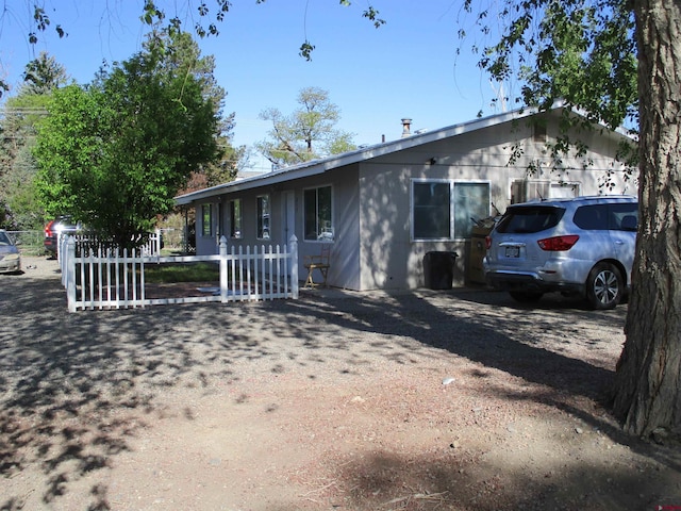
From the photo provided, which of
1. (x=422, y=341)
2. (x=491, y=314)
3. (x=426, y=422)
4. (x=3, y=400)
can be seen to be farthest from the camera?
(x=491, y=314)

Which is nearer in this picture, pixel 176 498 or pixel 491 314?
pixel 176 498

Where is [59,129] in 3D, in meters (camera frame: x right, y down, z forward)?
(-6.56, -2.94, 14.08)

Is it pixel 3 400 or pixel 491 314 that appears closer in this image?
pixel 3 400

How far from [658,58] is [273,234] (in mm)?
13694

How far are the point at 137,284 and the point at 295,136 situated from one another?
4191 centimetres

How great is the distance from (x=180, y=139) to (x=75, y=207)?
2.90 meters

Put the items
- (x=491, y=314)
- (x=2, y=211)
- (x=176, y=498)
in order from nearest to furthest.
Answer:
(x=176, y=498), (x=491, y=314), (x=2, y=211)

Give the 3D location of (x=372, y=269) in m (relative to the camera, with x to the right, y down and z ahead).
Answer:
(0.68, 0.30, 12.67)

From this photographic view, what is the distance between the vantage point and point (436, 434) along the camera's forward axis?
4.27 m

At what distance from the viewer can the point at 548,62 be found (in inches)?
341

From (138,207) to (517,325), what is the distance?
377 inches

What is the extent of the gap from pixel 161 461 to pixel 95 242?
13097mm

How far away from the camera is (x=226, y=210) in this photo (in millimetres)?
22141

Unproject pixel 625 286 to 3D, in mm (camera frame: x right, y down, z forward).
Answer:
(4657, 514, 9883)

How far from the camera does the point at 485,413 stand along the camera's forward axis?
4.55 metres

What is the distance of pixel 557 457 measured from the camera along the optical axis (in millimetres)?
3848

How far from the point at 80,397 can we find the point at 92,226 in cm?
972

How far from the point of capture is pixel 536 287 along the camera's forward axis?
374 inches

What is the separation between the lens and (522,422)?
434 cm

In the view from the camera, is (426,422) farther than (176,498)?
Yes

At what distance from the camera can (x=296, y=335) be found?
791cm

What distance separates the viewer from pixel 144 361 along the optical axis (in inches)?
259
